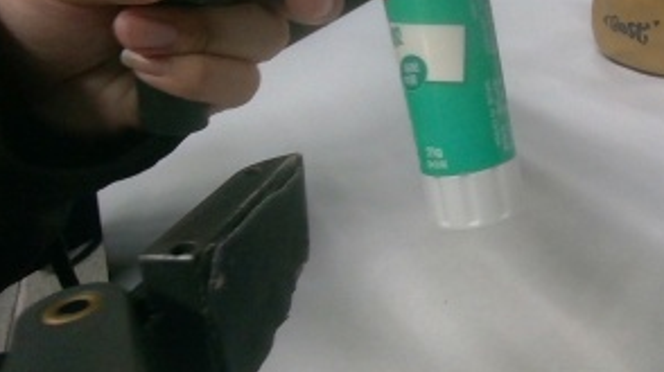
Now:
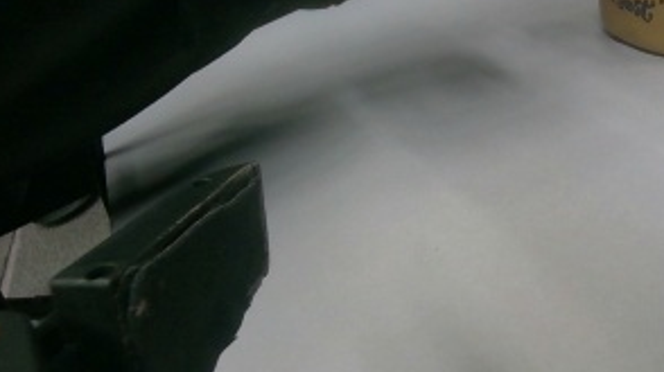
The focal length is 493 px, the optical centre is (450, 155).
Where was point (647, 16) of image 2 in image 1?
[642, 39]
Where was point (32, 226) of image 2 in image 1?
[38, 274]
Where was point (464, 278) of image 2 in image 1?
[477, 329]
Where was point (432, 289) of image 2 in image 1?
[446, 344]
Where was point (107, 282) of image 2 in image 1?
on the gripper
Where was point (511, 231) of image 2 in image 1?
[522, 275]
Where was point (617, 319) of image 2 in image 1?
[640, 367]
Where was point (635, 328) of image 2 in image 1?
out of view
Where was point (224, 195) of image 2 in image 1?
on the gripper
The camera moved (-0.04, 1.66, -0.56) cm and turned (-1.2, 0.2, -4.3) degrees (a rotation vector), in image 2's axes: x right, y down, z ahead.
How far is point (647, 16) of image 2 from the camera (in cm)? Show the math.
Match in image 1: (642, 39)
Lens distortion: small
Corrected for the turn = (642, 39) rotated by (1.2, -0.2, 4.3) degrees = (650, 43)
Shift in y = 43 - 16 = 27 px
Pixels from centre = 43 - 155 = -112 px
Depth = (focal length * move down - pixels from centre * move ahead) / shift = (493 * 1.66 - (-112) * (-0.56)) / 27 = (818.38 - 62.72) / 27 = 755.66 / 27 = 28.0 cm
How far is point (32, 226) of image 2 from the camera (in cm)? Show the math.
Match in image 1: (38, 274)
Lens distortion: small
Corrected for the turn = (38, 274) rotated by (1.2, -0.2, 4.3) degrees = (29, 232)
Shift in y = 232 - 226 = 6 px, too small to triangulate
Depth by eye: about 147.2 cm
